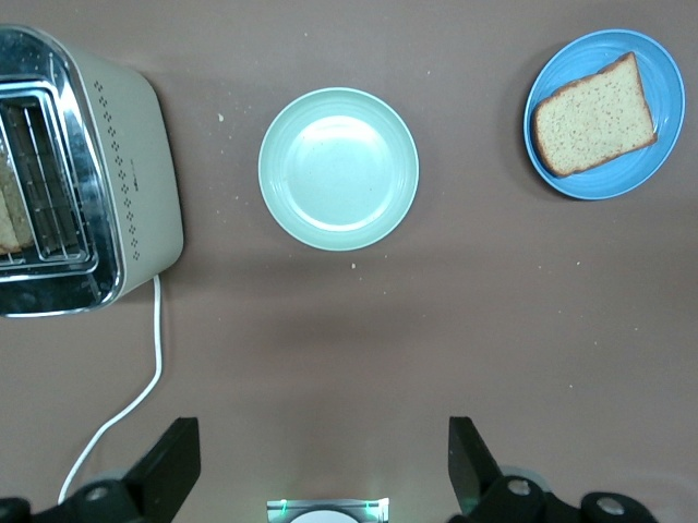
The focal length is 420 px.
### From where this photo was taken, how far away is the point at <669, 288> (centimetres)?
59.9 cm

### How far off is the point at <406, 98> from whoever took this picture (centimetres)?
52.6 cm

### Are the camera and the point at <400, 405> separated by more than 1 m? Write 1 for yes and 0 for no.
0

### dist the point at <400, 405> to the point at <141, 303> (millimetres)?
403 mm

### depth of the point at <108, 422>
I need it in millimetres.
626 mm

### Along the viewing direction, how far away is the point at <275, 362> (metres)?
0.612 m

